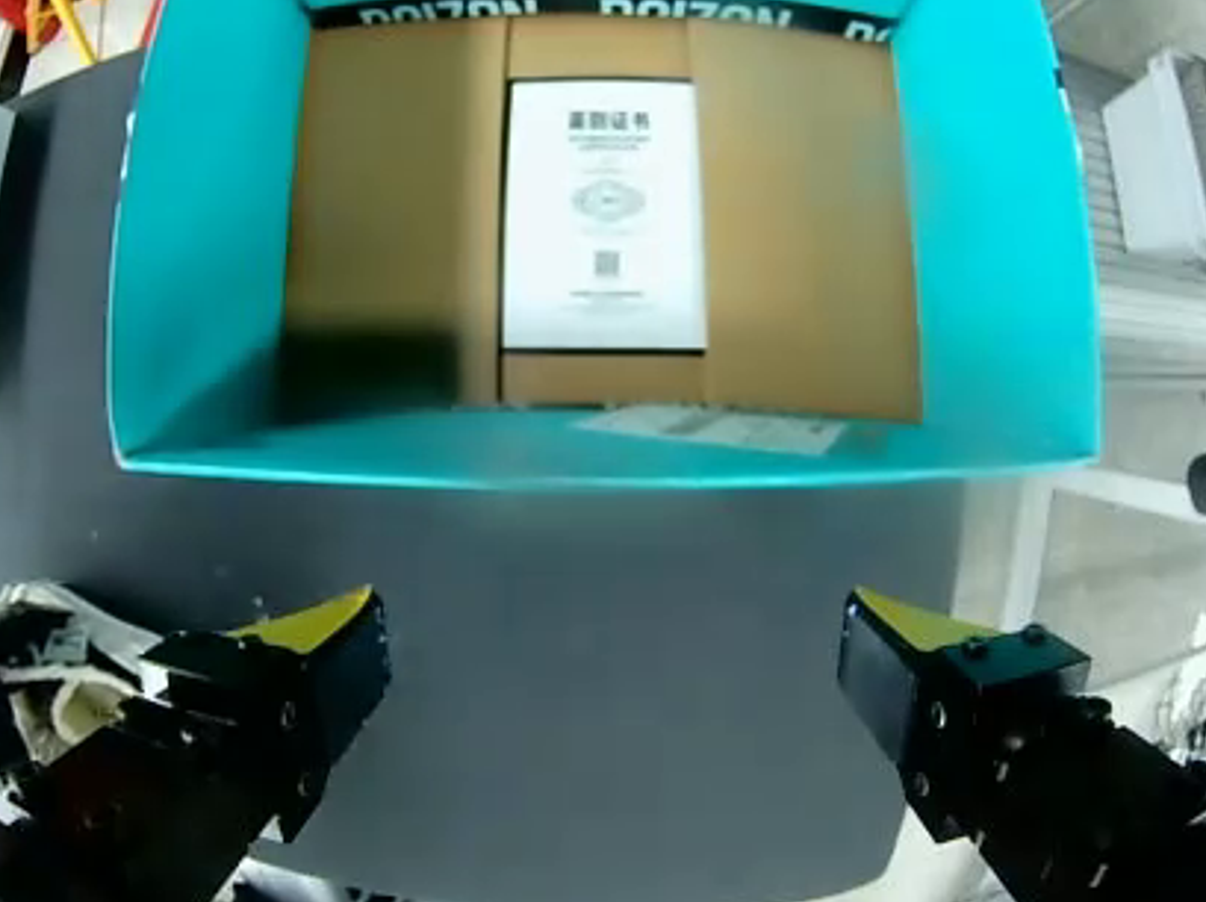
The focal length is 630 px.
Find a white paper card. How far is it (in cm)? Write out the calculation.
Position in the image: (600, 151)
Edges: (505, 215), (700, 215)
Size in pixels = 700 − 505 = 195 px
True size ≈ 11.1 cm
Distance = focal length × true size / size in pixels = 630 × 11.1 / 195 = 35.9 cm
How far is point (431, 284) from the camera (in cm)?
34.2
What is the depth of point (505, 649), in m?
0.35
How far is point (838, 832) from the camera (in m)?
0.36
